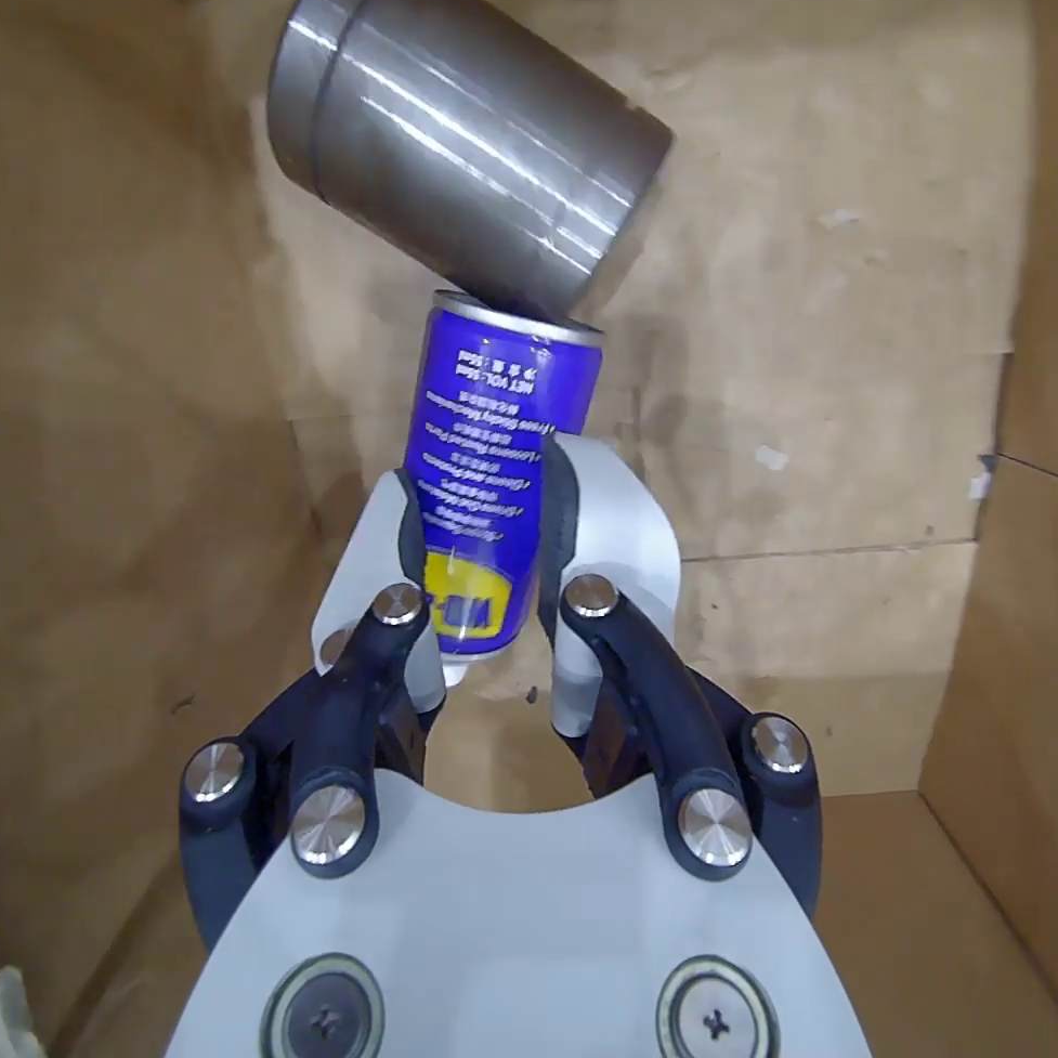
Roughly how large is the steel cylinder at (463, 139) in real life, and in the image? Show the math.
Physical size ≈ 6.7 cm
Edges: (286, 24), (617, 239)
Size in pixels = sqrt((617 - 286)^2 + (239 - 24)^2) = 395 px
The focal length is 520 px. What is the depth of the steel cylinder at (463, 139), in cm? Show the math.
Distance = focal length * physical size / size in pixels = 520 * 6.7 / 395 = 8.8 cm
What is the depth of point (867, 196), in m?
0.132
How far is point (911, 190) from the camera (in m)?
0.130
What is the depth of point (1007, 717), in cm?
15.3
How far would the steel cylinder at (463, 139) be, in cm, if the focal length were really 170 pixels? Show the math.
Distance = focal length * physical size / size in pixels = 170 * 6.7 / 395 = 2.9 cm
